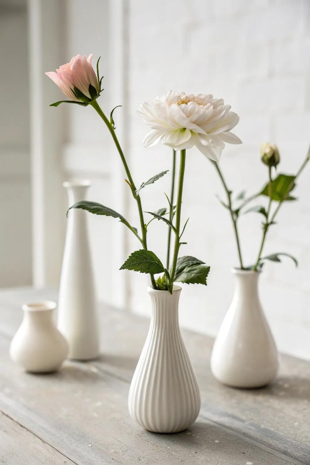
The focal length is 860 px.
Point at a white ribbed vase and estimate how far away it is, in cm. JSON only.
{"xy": [164, 372], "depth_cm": 85.4}
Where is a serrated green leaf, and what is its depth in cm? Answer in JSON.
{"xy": [100, 210], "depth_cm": 83.6}
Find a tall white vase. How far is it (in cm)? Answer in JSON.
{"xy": [78, 282], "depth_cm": 107.5}
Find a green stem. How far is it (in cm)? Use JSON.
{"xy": [129, 176], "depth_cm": 80.8}
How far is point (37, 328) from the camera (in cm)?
102.7
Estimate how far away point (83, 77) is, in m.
0.78
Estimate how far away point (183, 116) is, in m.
0.76
